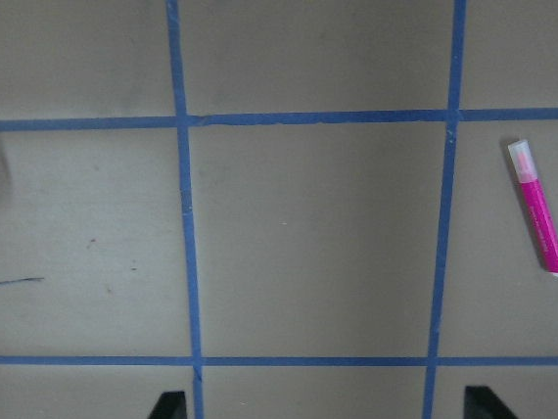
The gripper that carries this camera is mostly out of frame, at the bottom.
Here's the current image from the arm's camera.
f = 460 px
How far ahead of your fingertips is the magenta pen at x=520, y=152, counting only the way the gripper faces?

The magenta pen at x=520, y=152 is 25.0 centimeters ahead.

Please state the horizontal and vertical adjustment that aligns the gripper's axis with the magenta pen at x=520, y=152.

You'd move 18.9 centimeters to the right and 10.3 centimeters up.

